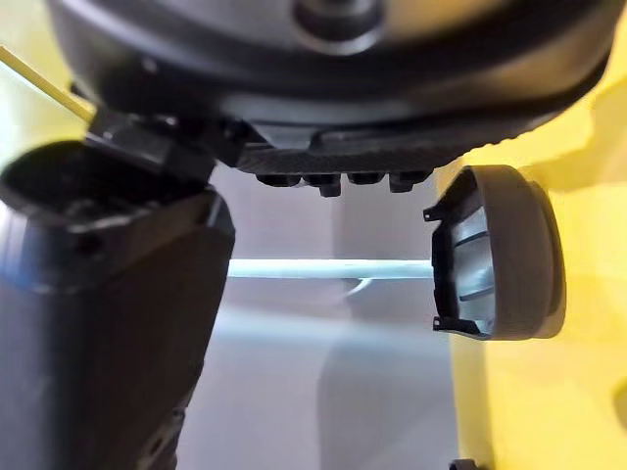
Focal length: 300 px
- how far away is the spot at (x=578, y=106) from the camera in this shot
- 0.150 meters.
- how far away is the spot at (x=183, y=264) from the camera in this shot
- 0.067 meters.
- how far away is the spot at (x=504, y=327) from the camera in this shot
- 0.166 meters.
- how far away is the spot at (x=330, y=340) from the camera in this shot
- 0.744 meters.
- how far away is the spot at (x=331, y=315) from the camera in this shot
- 0.751 meters.
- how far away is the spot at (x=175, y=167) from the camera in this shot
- 0.071 meters.
